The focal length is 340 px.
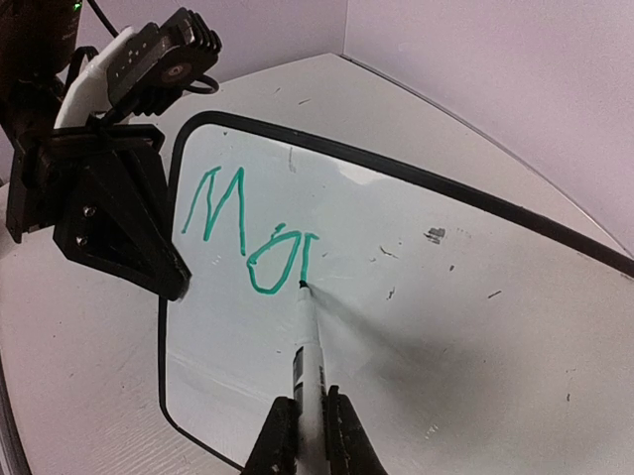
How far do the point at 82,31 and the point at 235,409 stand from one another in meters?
0.540

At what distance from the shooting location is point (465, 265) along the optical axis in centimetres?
10.9

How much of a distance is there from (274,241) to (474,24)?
548 mm

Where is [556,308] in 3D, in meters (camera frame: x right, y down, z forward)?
(0.085, 0.025, 0.100)

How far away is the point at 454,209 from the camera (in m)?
0.106

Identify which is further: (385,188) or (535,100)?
(535,100)

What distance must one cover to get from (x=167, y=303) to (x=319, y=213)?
100 mm

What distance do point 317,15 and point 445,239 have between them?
2.325ft

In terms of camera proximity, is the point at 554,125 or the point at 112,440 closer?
the point at 112,440

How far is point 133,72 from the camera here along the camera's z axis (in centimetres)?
11.6

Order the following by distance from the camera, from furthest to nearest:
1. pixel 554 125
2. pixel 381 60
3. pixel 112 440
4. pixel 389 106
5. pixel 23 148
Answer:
pixel 381 60, pixel 389 106, pixel 554 125, pixel 112 440, pixel 23 148

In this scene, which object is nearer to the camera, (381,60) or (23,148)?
(23,148)

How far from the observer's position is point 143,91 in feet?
0.414

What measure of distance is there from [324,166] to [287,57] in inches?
25.93

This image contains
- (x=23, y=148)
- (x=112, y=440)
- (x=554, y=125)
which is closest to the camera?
(x=23, y=148)

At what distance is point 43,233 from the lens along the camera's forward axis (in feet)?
1.094

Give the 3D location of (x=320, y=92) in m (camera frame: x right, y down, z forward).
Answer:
(0.008, -0.249, 0.554)

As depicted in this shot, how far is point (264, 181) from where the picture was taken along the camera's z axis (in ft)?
0.415

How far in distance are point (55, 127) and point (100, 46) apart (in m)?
0.416

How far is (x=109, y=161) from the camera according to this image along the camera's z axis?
13.8cm

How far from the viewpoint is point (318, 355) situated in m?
0.100

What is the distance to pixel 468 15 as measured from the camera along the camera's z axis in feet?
1.464

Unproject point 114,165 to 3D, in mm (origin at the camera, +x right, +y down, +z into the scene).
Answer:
(-95, -34, 140)
